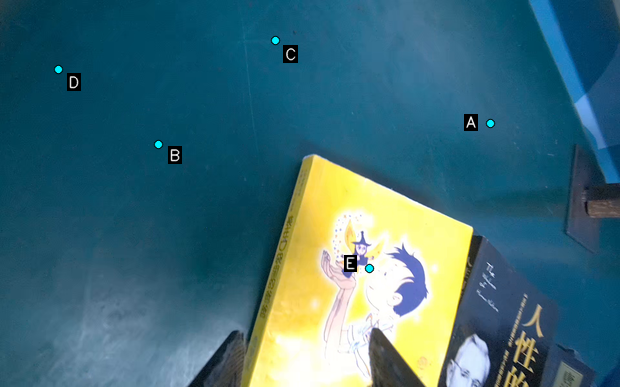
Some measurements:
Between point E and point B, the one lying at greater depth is point E.
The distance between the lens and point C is 14.0 cm.
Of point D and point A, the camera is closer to point D.
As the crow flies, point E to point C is 15.5 cm.
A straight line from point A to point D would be 35.3 cm long.
